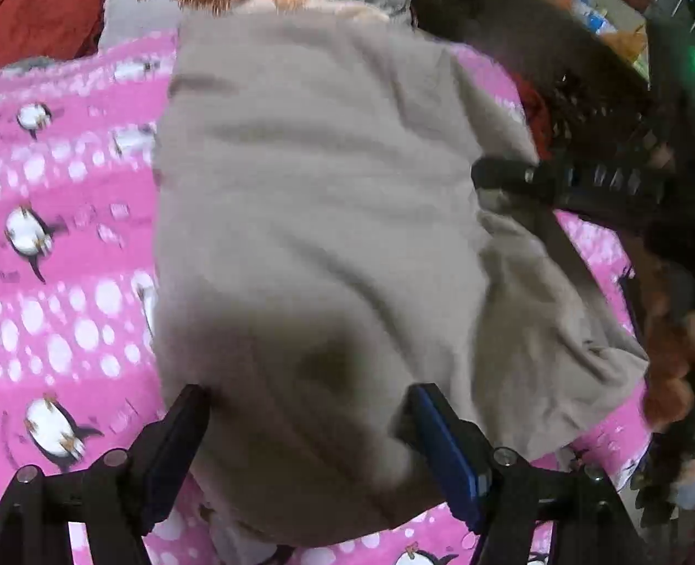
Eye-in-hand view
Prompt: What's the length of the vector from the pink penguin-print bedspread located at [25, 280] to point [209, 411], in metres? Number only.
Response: 0.174

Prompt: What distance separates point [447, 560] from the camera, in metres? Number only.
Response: 0.158

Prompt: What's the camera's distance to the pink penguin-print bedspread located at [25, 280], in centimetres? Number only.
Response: 14.7

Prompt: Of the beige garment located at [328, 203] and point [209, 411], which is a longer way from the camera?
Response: beige garment located at [328, 203]

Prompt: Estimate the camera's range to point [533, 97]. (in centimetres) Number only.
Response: 51.7

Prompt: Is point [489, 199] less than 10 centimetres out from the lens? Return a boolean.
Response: false

